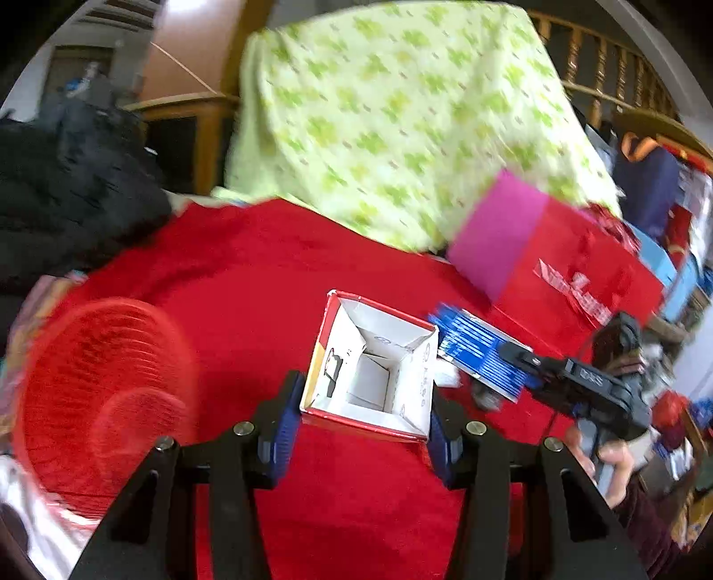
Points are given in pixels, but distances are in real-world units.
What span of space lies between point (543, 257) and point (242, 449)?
0.620 meters

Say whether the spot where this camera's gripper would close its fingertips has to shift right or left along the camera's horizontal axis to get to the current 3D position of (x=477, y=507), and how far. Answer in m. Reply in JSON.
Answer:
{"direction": "right", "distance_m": 0.028}

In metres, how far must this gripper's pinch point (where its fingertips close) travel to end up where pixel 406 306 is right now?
0.473

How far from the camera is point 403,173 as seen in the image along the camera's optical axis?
98.6cm

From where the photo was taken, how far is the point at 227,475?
0.056 metres

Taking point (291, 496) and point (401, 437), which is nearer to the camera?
point (401, 437)

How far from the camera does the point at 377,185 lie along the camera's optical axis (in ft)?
3.207

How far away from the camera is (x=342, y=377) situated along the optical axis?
10.6 centimetres

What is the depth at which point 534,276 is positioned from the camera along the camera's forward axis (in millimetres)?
507

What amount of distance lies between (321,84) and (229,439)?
45.41 inches

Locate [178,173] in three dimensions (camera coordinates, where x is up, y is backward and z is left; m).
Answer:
(0.498, -0.780, 0.666)

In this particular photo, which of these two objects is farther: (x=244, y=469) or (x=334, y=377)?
(x=334, y=377)

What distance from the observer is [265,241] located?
652mm

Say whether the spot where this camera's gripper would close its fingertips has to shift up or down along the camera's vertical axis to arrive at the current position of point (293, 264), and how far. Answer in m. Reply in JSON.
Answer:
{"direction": "up", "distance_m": 0.135}

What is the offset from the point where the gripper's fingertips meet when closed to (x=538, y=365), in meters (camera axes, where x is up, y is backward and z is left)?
(-0.019, -0.073, -0.166)

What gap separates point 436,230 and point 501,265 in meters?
0.422

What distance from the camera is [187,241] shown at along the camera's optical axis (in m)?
0.553

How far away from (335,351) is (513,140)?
96.0cm

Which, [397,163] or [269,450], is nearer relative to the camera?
[269,450]

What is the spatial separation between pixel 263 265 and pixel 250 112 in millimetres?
728

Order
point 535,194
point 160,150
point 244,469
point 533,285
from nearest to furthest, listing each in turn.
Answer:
point 244,469, point 533,285, point 535,194, point 160,150

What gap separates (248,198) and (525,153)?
93.1 centimetres

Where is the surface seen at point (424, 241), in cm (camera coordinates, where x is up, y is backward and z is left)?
(24.8, -99.8, -26.0)

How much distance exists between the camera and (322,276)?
62.1 cm

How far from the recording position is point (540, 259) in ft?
1.601

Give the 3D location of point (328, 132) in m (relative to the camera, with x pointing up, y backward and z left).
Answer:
(0.660, -0.886, 0.105)

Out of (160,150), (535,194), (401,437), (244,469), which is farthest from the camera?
(160,150)
